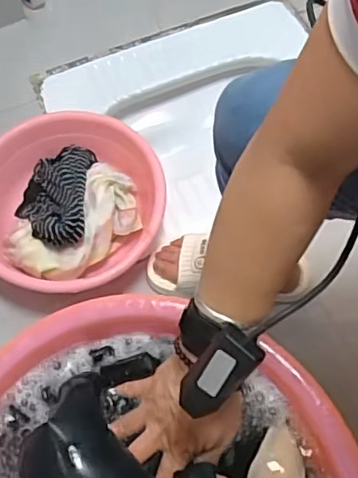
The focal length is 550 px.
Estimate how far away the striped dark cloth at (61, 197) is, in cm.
86.6
